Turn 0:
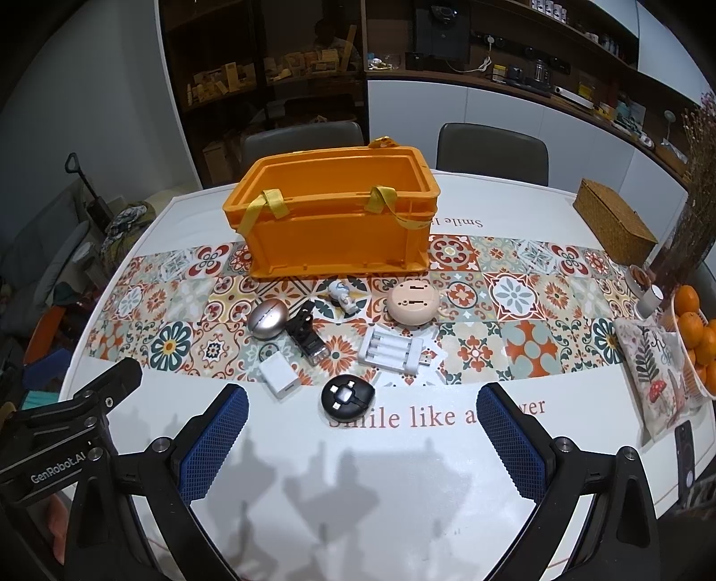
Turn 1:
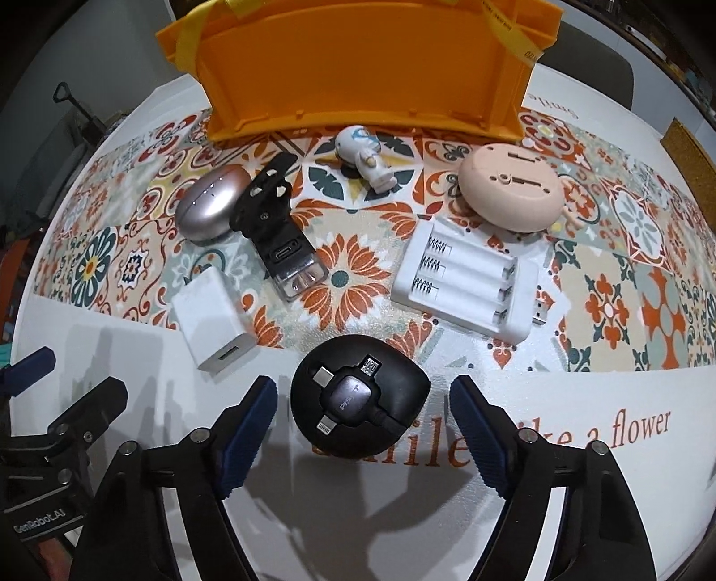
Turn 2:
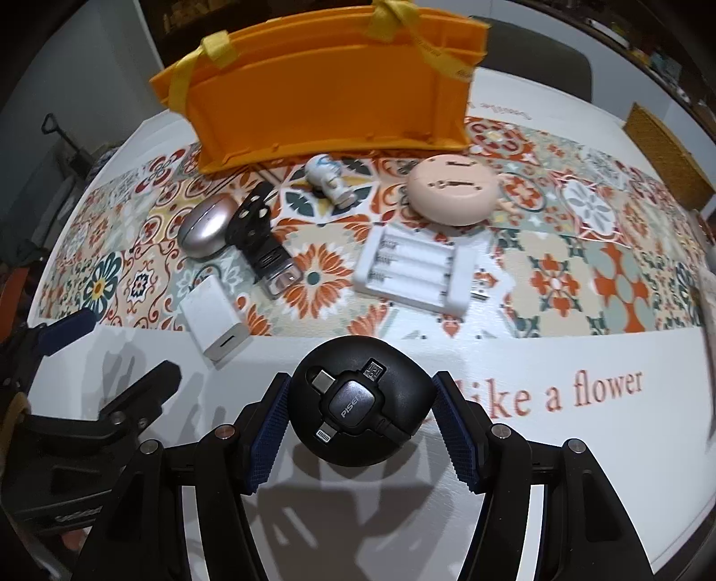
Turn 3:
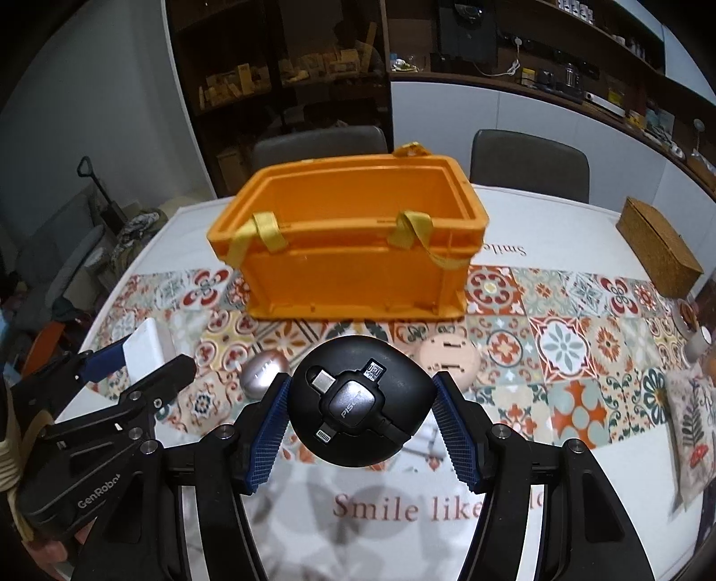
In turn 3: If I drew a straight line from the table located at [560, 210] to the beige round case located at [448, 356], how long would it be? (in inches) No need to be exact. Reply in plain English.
The distance from the table located at [560, 210] to the beige round case located at [448, 356] is 21 inches.
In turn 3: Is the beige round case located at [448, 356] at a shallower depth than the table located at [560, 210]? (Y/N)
Y.
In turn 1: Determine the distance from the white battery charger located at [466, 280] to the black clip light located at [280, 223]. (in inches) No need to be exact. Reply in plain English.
As the crow flies, the white battery charger located at [466, 280] to the black clip light located at [280, 223] is 4 inches.
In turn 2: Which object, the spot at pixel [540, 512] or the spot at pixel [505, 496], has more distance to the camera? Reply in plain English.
For the spot at pixel [540, 512] versus the spot at pixel [505, 496], the deeper object is the spot at pixel [540, 512].
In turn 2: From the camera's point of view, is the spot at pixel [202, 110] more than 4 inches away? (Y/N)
Y.
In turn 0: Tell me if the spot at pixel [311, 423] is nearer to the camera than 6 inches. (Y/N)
N.
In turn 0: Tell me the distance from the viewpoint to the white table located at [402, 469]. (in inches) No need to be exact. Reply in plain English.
The white table located at [402, 469] appears at a camera distance of 10 inches.
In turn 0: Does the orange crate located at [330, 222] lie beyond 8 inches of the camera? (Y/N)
Y.
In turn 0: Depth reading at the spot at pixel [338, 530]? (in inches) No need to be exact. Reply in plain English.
The spot at pixel [338, 530] lies at roughly 9 inches from the camera.
